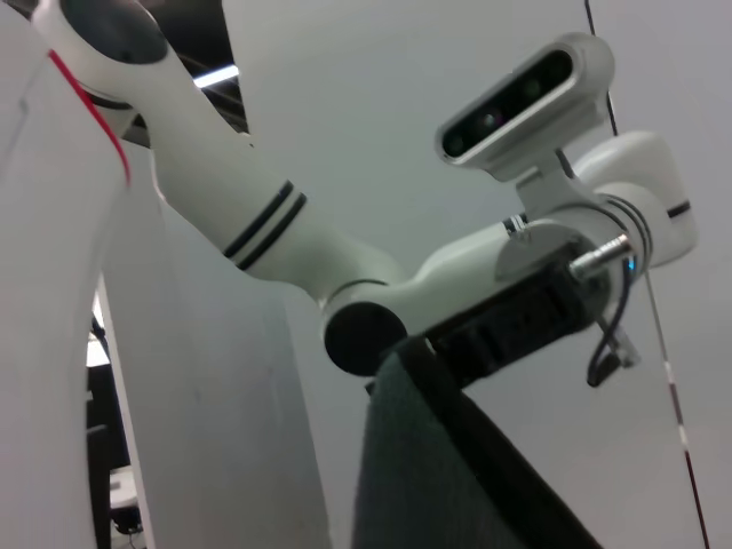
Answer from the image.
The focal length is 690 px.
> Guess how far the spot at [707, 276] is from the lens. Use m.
about 0.676 m
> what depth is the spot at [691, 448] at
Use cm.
about 68.0 cm
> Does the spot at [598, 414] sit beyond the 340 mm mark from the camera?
yes
